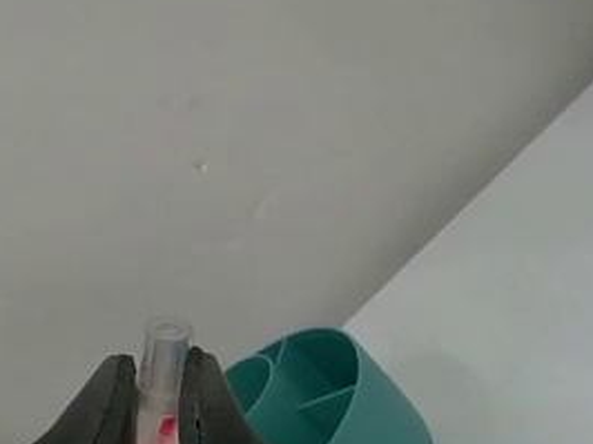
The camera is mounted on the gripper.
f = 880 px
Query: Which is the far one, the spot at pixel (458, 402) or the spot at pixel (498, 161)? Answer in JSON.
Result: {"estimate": "spot at pixel (498, 161)"}
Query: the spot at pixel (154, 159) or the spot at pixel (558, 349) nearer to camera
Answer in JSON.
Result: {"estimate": "spot at pixel (558, 349)"}
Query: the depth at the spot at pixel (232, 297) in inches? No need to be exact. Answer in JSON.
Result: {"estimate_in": 29}
